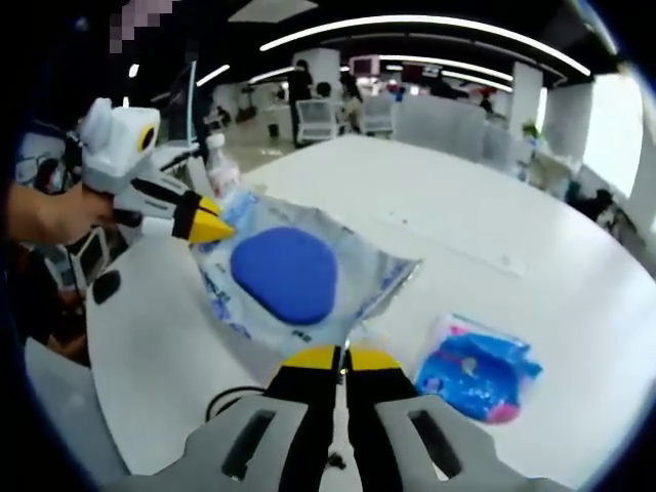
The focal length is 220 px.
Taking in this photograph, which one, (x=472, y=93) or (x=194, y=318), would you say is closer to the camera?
(x=194, y=318)

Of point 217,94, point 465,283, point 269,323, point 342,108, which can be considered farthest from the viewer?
point 217,94

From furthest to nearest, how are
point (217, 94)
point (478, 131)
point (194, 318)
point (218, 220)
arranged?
point (217, 94) → point (478, 131) → point (194, 318) → point (218, 220)

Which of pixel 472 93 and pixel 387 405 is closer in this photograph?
pixel 387 405

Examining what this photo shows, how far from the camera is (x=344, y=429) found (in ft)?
0.476

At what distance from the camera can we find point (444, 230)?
355mm

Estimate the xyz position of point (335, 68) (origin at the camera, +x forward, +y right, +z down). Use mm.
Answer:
(3615, -43, -4063)

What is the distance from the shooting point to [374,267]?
166mm

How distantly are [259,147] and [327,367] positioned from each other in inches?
169.34

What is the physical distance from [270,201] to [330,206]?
0.212 metres

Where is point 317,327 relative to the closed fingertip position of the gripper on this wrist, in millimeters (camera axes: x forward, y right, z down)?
(13, -25, -2)

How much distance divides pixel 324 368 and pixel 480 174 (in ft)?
2.463

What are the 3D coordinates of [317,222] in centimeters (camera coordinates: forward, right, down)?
(20.0, -1.9, -2.5)

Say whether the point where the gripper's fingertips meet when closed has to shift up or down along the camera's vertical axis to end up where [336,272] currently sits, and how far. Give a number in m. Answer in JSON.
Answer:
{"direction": "up", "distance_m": 0.038}

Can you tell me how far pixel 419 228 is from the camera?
362mm

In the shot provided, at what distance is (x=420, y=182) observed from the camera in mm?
505

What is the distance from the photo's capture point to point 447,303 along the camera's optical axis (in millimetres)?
243

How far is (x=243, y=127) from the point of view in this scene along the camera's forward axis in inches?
164.08

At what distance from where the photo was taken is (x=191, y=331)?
219mm

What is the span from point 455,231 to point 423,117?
87.5cm

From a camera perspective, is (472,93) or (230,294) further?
(472,93)

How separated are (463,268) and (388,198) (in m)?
0.223

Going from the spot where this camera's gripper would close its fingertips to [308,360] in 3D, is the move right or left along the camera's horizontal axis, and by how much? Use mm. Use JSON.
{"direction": "left", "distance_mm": 25}

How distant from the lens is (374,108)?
7.445 feet

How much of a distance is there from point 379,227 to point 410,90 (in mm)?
3209

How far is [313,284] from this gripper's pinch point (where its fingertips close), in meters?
0.054

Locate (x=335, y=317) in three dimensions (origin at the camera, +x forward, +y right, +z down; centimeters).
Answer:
(14.4, -0.1, 4.6)
